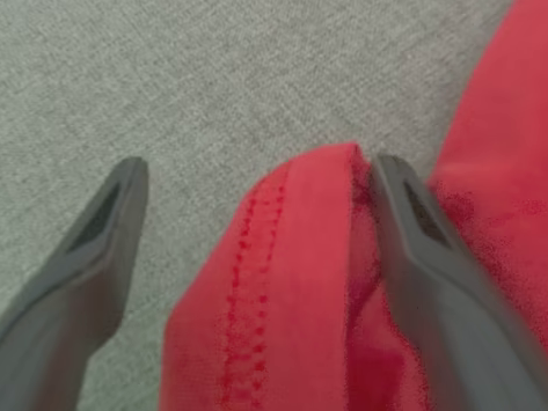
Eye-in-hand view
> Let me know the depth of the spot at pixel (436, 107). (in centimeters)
12.8 centimeters
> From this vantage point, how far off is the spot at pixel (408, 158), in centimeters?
12.3 centimeters
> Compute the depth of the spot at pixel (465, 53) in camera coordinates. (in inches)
5.3 inches
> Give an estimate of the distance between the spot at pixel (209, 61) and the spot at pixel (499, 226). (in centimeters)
8.2 centimeters
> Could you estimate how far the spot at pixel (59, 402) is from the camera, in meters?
0.074 meters
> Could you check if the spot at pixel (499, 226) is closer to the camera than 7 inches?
yes
